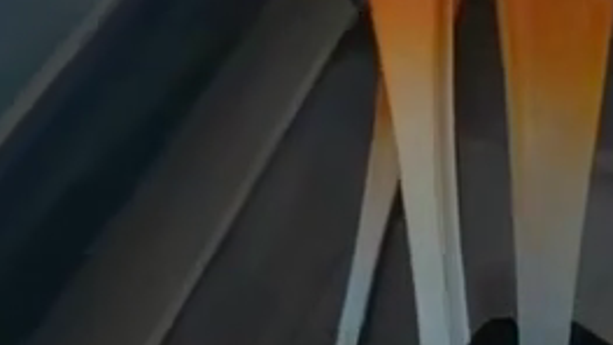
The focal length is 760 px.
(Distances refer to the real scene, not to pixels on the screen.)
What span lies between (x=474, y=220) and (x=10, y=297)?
98 millimetres

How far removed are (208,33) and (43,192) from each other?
5.2cm

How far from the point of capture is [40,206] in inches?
6.78

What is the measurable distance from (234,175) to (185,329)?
3.6cm

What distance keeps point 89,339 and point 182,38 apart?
0.070 metres

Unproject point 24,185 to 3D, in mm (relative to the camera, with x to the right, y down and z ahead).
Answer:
(-56, 3, 170)

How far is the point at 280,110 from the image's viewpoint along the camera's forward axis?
186 millimetres

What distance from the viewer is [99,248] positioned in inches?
7.07

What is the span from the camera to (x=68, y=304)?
6.91 inches

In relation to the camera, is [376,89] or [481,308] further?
[376,89]

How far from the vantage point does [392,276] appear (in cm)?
16.2

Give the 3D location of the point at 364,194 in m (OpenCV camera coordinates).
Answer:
(0.014, 0.005, 0.172)

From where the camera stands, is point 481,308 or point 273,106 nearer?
point 481,308

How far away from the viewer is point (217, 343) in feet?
0.541

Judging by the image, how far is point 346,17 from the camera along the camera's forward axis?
0.633 feet

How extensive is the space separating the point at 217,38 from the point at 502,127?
0.071 meters

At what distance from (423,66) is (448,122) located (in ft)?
0.038

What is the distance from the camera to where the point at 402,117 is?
0.454ft

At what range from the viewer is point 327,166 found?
0.177 metres

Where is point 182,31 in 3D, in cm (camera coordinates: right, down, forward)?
(-2.7, -3.2, 18.6)
